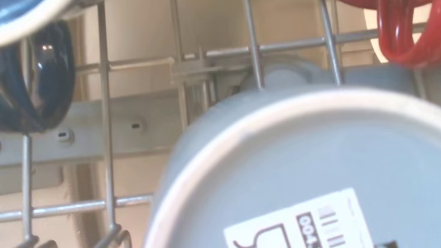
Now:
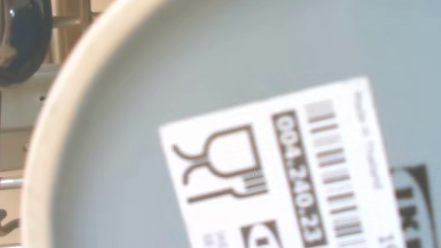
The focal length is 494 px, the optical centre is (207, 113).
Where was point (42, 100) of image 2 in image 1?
[60, 136]
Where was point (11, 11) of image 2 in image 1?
[40, 65]
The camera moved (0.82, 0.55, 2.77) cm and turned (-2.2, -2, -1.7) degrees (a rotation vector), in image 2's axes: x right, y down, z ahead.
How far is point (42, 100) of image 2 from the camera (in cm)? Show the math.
Same point in image 1: (60, 136)
Lens distortion: small
With the camera's turn undone = (60, 136) rotated by (2.2, 2, 1.7) degrees = (78, 113)
Disparity in x = 78 - 42 = 36 px
Pixels from centre = 78 - 207 = -129 px
Depth = (focal length * move right - pixels from centre * move ahead) / disparity = (494 * 0.82 - (-129) * 2.77) / 36 = (405.08 - (-357.33)) / 36 = 762.41 / 36 = 21.2 cm
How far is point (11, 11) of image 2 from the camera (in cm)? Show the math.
Same point in image 1: (40, 65)
Lens distortion: small
With the camera's turn undone = (40, 65) rotated by (2.2, 2, 1.7) degrees = (60, 42)
Disparity in x = 60 - 11 = 49 px
Pixels from centre = 60 - 207 = -147 px
Depth = (focal length * move right - pixels from centre * move ahead) / disparity = (494 * 0.82 - (-147) * 2.77) / 49 = (405.08 - (-407.19)) / 49 = 812.27 / 49 = 16.6 cm
